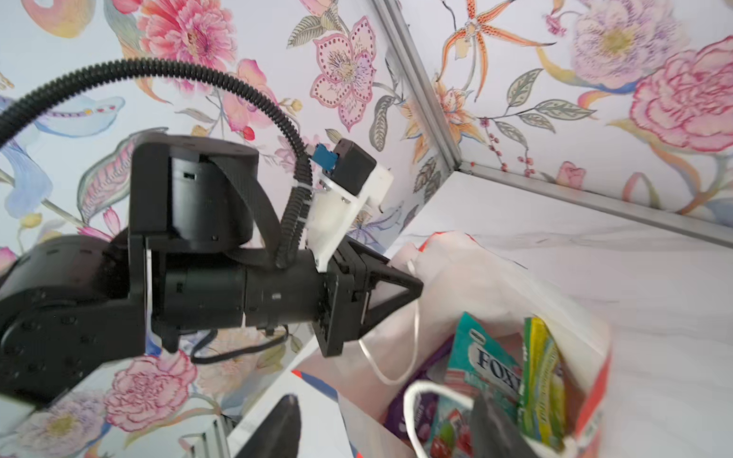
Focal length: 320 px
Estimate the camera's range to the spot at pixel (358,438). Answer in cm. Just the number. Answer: 22
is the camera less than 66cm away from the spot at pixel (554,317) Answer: yes
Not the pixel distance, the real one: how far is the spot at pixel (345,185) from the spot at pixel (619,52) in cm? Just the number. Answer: 39
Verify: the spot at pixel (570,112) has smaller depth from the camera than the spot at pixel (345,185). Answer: no
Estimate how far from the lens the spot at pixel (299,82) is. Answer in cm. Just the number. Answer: 56
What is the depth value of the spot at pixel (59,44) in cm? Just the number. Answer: 41
